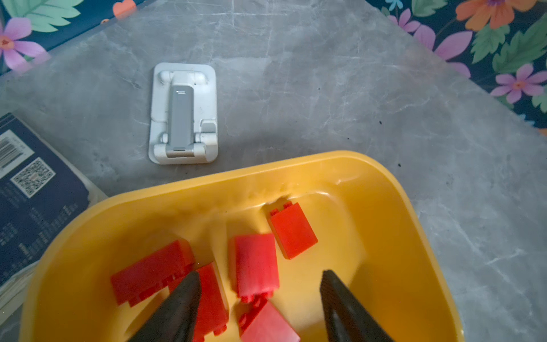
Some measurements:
<question>In a list sorted by decreasing x-coordinate, would an object exactly at the image centre come after or before the white folding stand at (183,114)?</question>
<answer>Before</answer>
<question>If you ran np.fliplr on the photo, which side would the white folding stand at (183,114) appear on, left or right?</question>
<answer>Right</answer>
<question>When grasped by the same hand, would the red brick at (255,264) stick out further from the fingers than the white folding stand at (183,114)?</question>
<answer>No</answer>
